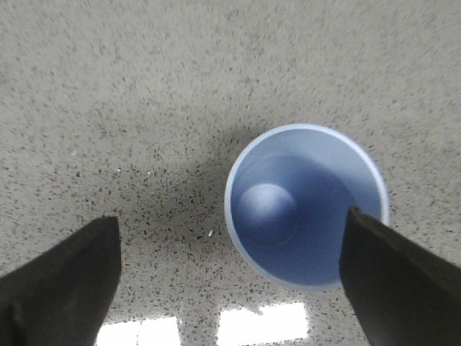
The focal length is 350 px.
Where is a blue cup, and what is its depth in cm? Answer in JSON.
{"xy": [295, 182], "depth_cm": 25.4}
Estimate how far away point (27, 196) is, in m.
0.257
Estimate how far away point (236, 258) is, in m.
0.259
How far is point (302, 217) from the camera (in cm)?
26.2
